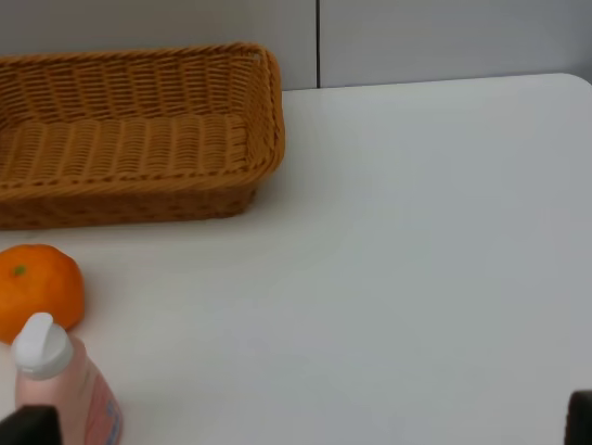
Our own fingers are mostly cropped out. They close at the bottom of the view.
the orange at (26, 290) side relative to gripper (left/right) - Left
the orange at (26, 290) depth along approach from the jaw tips - 30.6 centimeters
